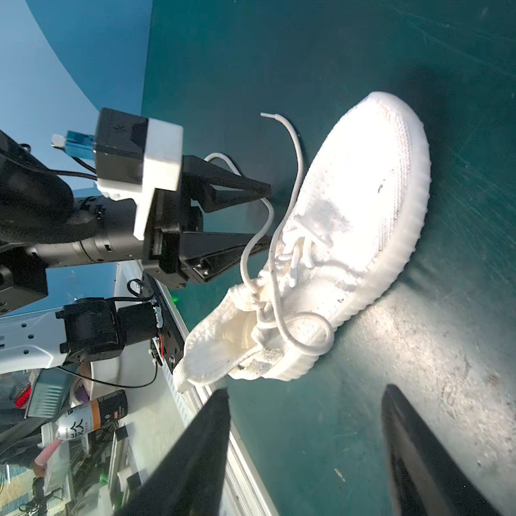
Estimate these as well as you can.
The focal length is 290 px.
If the shoe were shoved to the right across the picture, would it head toward the middle or the edge? -> the edge
Would a line sliding down from the top of the photo reach the shoe before the ribbed sole? -> yes
